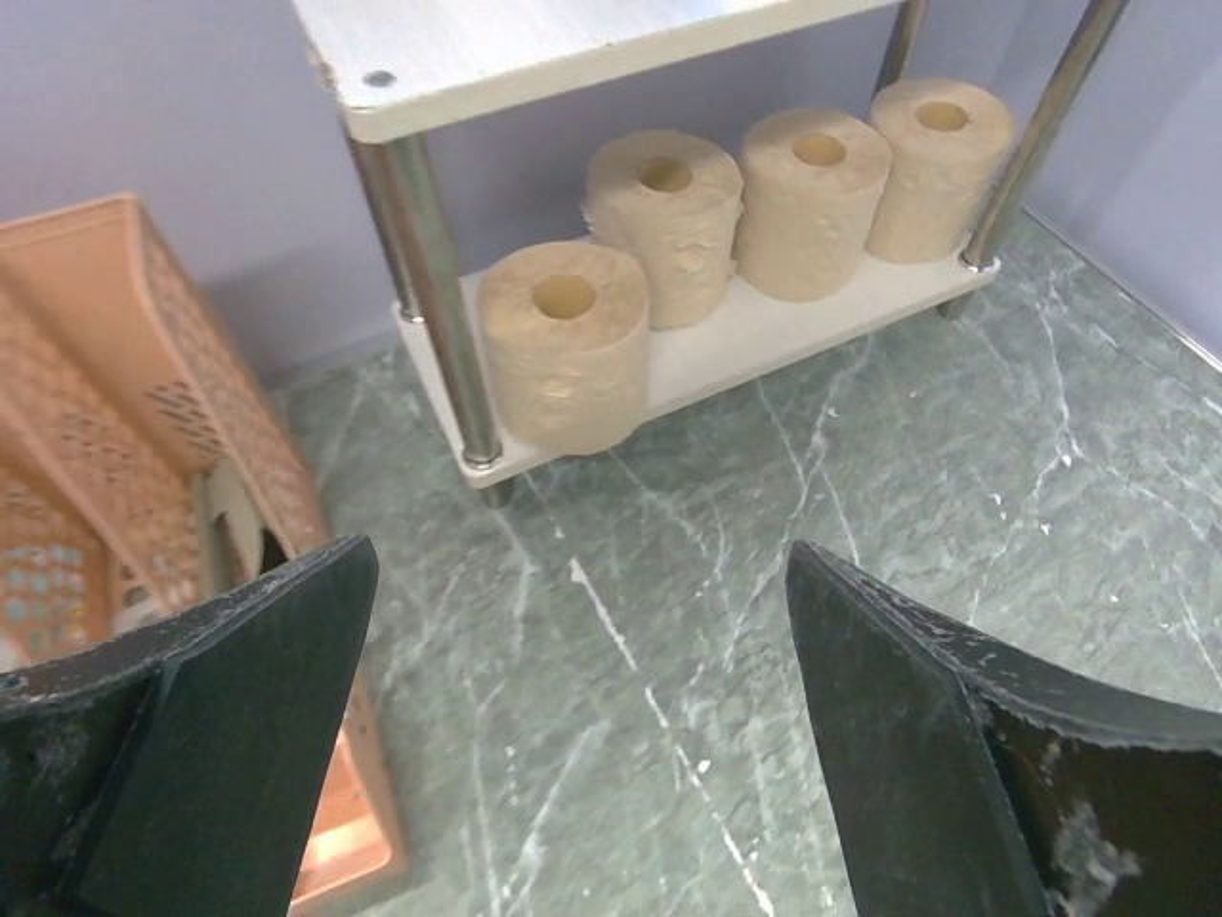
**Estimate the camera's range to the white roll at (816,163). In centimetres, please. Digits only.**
57.7

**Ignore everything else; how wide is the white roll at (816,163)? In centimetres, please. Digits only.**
10.1

